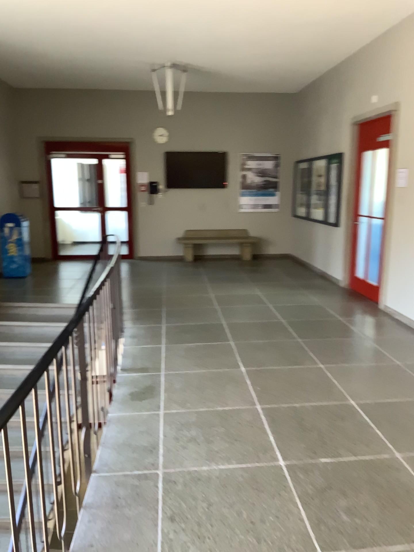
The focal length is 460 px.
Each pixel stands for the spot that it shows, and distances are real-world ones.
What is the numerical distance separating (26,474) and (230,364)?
2.49 meters

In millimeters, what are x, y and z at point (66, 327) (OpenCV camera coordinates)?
(-673, 280, 2232)

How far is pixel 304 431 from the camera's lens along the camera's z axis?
116 inches

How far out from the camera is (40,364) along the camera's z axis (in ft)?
6.00

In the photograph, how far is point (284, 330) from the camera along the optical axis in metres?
4.88

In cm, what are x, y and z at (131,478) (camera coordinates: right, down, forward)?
(-40, 112, 248)

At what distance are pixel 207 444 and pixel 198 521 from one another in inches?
25.7

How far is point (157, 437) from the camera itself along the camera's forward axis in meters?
2.88

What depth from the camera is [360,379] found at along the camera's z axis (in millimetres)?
3689

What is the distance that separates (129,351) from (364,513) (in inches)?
101

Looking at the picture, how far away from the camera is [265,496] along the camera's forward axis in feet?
7.66

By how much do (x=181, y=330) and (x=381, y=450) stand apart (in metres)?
2.56

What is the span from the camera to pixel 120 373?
3824 mm

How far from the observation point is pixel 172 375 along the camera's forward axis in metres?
3.79

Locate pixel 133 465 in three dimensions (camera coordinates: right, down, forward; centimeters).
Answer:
(-41, 110, 259)

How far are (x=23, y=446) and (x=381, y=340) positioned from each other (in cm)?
378

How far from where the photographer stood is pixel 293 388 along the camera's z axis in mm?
3543
